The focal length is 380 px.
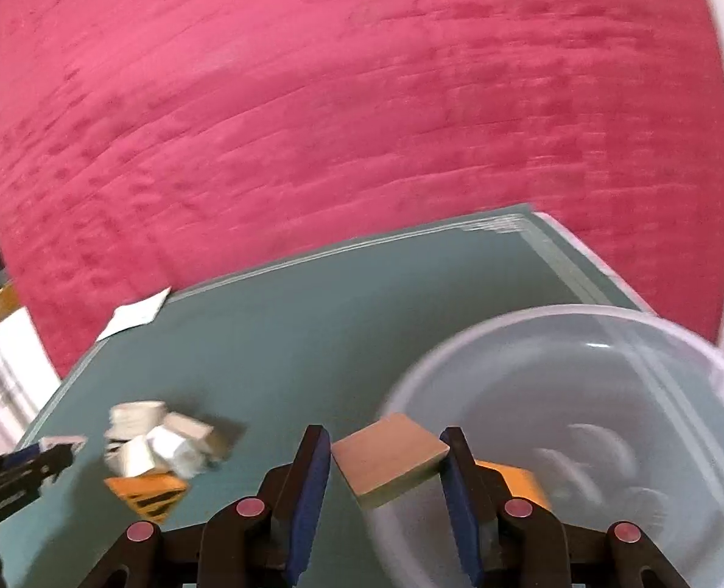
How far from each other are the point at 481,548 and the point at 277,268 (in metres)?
0.547

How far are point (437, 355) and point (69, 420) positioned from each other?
18.58 inches

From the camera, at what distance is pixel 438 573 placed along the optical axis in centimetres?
12.4

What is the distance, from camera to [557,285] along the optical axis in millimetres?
327

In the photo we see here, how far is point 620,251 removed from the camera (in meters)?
0.534

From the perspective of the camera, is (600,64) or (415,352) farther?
(600,64)

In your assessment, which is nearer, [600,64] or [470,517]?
[470,517]

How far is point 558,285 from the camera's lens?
32.8cm

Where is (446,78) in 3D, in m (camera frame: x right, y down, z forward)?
(0.117, -0.319, 0.473)

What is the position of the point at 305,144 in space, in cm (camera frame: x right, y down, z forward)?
(-8.7, -23.0, 53.9)

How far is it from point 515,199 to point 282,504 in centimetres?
56.6

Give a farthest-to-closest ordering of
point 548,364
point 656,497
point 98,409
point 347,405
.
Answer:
point 98,409 > point 347,405 > point 548,364 > point 656,497

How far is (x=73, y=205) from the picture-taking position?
60.0 centimetres

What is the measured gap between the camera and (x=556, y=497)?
15.1 centimetres

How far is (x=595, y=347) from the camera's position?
22.2 centimetres

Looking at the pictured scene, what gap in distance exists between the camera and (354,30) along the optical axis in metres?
0.453

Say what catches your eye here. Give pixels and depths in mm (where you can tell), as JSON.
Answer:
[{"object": "flat tan block", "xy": [389, 458], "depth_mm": 103}, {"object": "clear plastic bowl", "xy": [703, 388]}]

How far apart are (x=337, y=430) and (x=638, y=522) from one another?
0.198 meters
